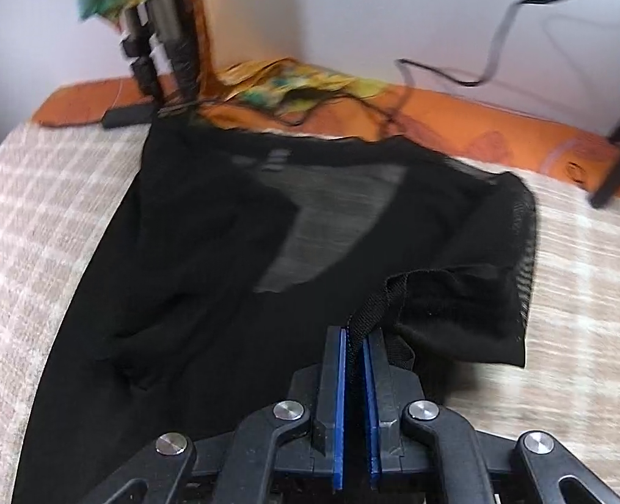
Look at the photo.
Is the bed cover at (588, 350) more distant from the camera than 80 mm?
yep
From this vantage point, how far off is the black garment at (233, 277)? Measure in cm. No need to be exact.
21 cm
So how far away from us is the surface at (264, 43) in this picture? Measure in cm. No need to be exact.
30 cm
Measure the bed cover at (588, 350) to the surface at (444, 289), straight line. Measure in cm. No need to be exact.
12 cm
